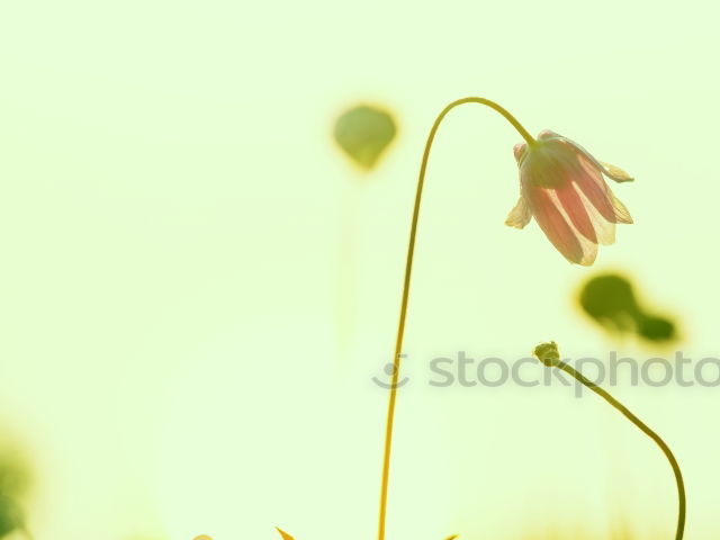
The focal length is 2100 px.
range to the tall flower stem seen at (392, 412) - 0.30 meters
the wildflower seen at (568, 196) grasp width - 0.02 meters
